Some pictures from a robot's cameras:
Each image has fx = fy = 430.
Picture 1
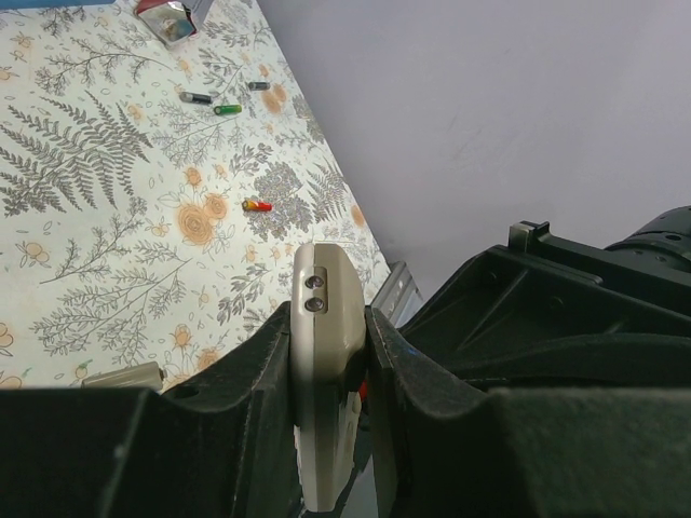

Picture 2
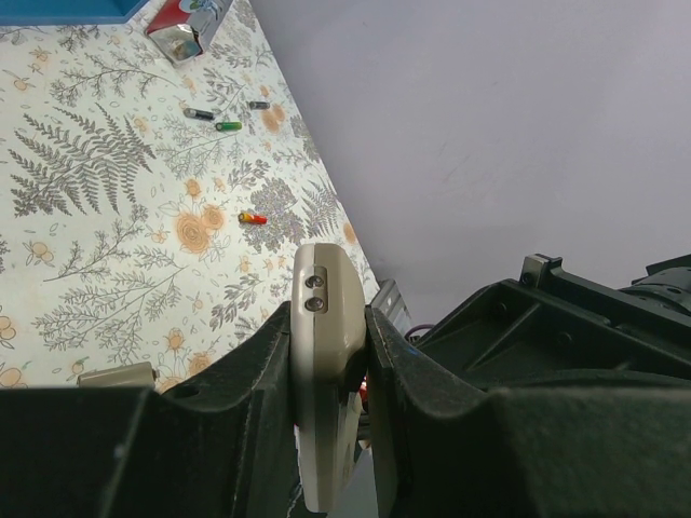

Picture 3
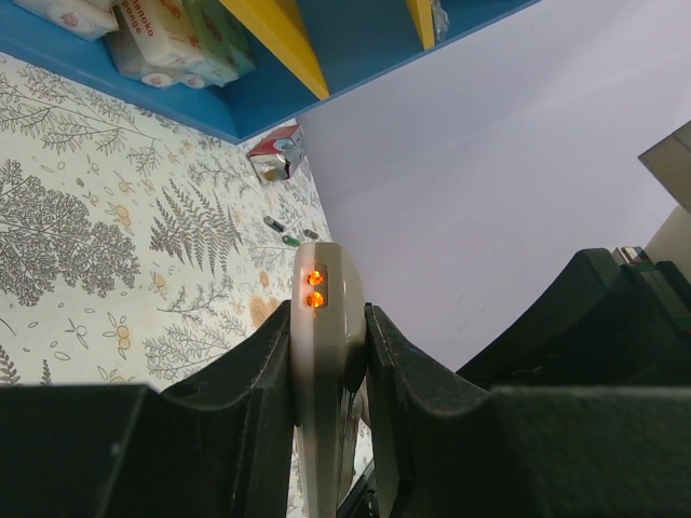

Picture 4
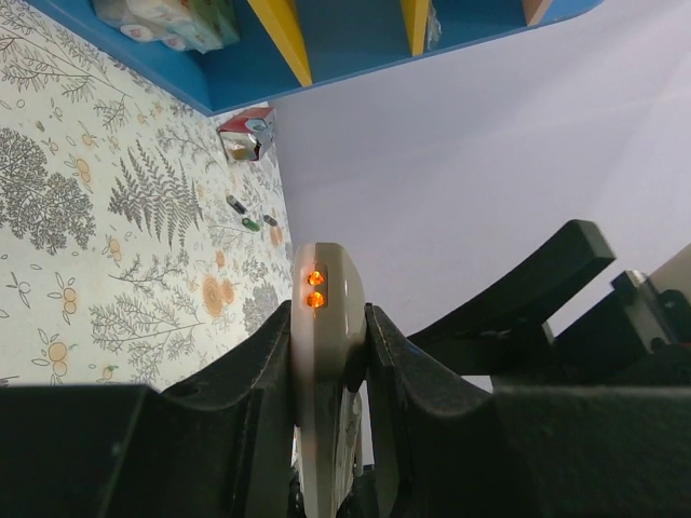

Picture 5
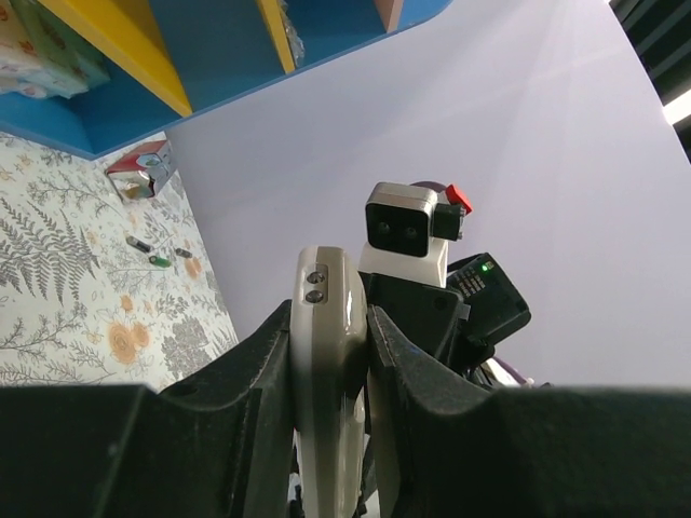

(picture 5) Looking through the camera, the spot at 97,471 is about 3.1 centimeters away.
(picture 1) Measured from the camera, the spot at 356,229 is 73.0 centimeters away.
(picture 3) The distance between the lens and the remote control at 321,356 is 10.8 centimeters.
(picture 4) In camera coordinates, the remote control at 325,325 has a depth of 11.0 centimeters.
